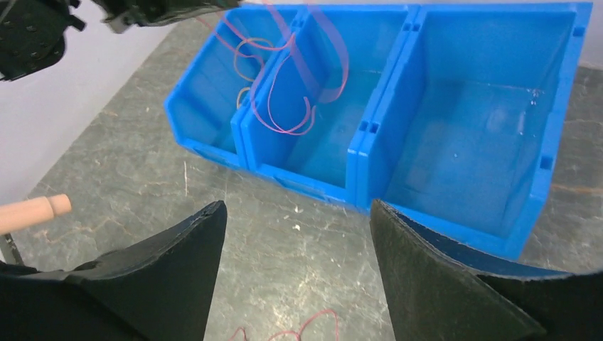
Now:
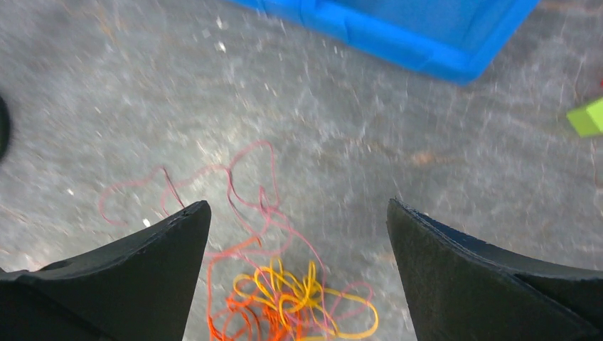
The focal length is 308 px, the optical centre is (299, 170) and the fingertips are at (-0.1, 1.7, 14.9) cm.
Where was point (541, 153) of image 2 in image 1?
out of view
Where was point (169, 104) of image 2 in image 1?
[253, 272]
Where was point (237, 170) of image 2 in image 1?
[305, 335]
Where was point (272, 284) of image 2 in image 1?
out of view
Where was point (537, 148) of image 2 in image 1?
out of view
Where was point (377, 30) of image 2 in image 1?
[419, 220]
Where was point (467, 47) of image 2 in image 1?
[503, 230]
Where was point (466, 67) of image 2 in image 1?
[502, 249]
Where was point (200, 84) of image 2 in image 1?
[279, 256]
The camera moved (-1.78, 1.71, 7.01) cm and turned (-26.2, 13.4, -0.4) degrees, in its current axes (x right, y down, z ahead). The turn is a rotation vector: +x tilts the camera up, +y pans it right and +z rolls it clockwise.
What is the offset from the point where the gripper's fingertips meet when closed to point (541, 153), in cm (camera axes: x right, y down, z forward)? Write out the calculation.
Match in image 1: out of view, so can't triangulate
Depth ≈ 28.0 cm
Right of the camera ≈ 22.2 cm
Down from the camera ≈ -1.6 cm
From the fingertips = (right, down, depth) − fingertips = (22.2, -1.6, 28.0) − (-0.1, 1.7, 14.9) = (22.3, -3.3, 13.1) cm
If I closed now, would that point be between the fingertips? no
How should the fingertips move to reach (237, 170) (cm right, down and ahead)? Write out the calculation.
Match in image 1: (305, 335)
Lens distortion: small, but the parallax is too slight for a reliable depth
Depth ≈ 31.7 cm
Right of the camera ≈ -6.5 cm
Down from the camera ≈ -0.1 cm
From the fingertips = (right, down, depth) − fingertips = (-6.5, -0.1, 31.7) − (-0.1, 1.7, 14.9) = (-6.4, -1.8, 16.8) cm
If I closed now, would that point be between the fingertips? no
